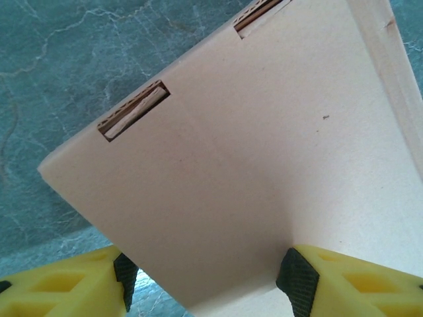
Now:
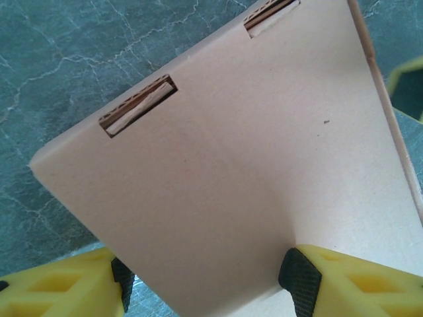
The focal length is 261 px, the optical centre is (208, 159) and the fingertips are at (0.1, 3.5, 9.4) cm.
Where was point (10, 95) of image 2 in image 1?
[38, 44]
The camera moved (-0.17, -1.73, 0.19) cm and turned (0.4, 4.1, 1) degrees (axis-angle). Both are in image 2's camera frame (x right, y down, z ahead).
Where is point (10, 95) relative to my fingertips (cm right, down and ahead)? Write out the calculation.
Same point in image 1: (38, 44)
Lens distortion: small
Corrected for the turn = (38, 44) rotated by (-0.4, -4.1, -1) degrees = (9, 44)
Shift in y = 44 − 95 = -51 px
Pixels from centre = 44 − 159 = -115 px
Depth = (focal length × move down − pixels from centre × move ahead) / shift = (261 × (-1.73) − (-115) × 0.19) / (-51) = (-451.53 − (-21.85)) / (-51) = -429.68 / (-51) = 8.4 cm
Right of the camera = (x − centre x) × depth / focal length = (10 − 208) × 8.4 / 261 = -6.4 cm
Down from the camera = (y − centre y) × depth / focal length = (95 − 159) × 8.4 / 261 = -2.1 cm
From the fingertips = (right, down, depth) − fingertips = (-6.4, -2.1, 8.4) − (0.1, 3.5, 9.4) = (-6.5, -5.6, -1.0) cm
Between the fingers? no
